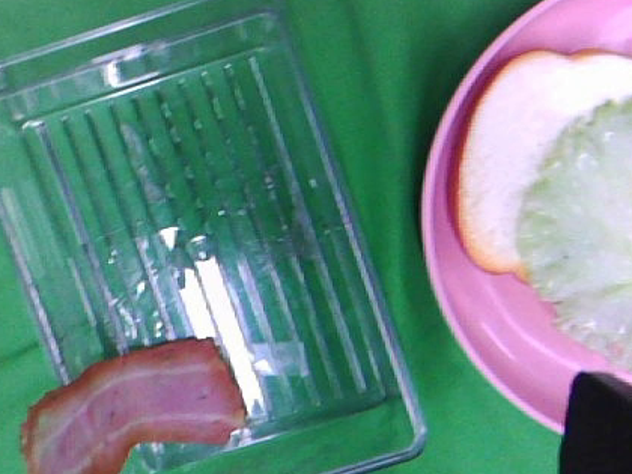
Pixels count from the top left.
Q1. Coming at the bacon from the side nearest the gripper: is that from the right or left in the image?
A1. right

Q2. Which side of the bacon do I put my fingers on to slide it closer to the gripper, right or left, in the camera view?
A2. left

